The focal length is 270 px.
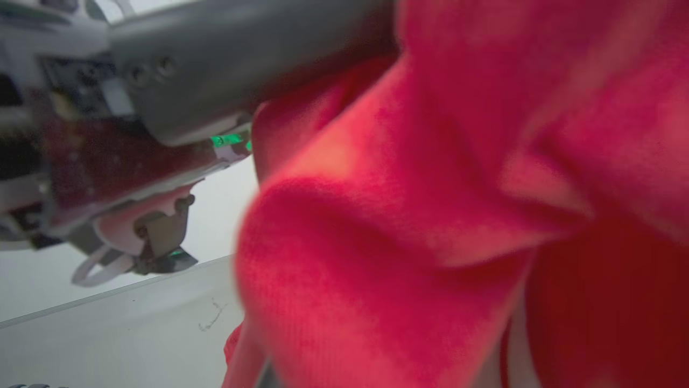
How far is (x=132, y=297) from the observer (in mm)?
642

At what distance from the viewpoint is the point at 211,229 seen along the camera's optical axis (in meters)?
0.713

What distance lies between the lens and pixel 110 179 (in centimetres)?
6.3

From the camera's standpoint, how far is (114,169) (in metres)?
0.064

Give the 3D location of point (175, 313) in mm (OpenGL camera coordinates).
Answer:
(-420, -302, -649)

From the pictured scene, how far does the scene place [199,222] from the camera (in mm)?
690

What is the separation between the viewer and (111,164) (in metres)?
0.063

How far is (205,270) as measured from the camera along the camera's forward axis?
0.769 metres

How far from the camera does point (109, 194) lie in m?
0.063

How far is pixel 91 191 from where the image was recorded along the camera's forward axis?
6.1 centimetres

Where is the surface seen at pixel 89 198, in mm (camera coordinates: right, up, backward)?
(-61, -1, -61)
